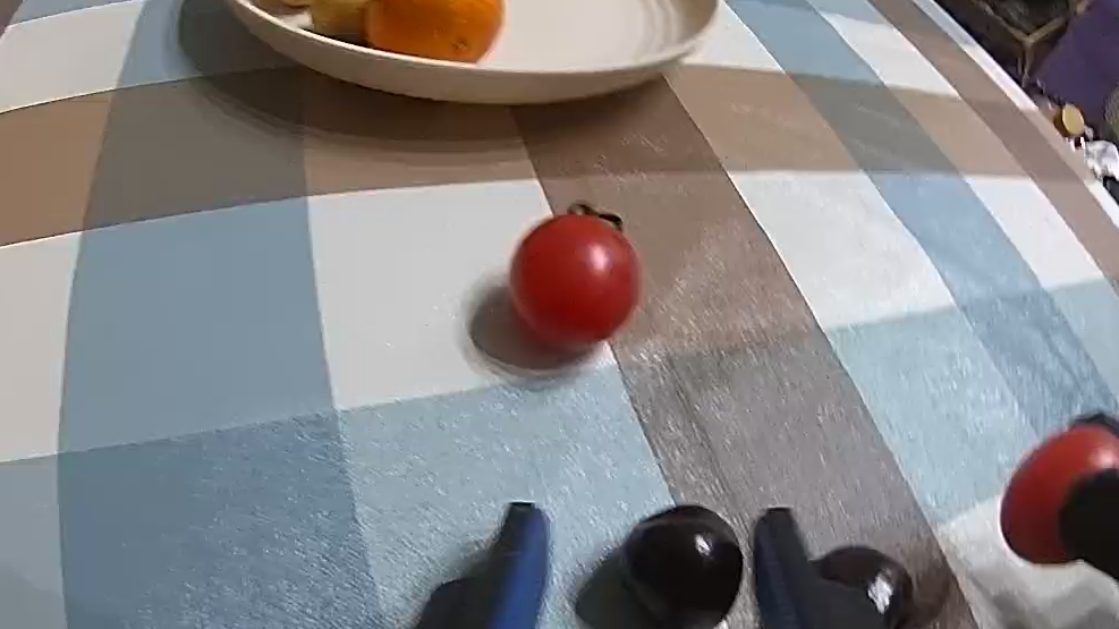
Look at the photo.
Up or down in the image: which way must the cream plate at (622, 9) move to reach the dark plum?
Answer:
Down
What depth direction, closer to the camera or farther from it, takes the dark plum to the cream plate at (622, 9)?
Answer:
Farther
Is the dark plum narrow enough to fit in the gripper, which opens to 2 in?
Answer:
Yes
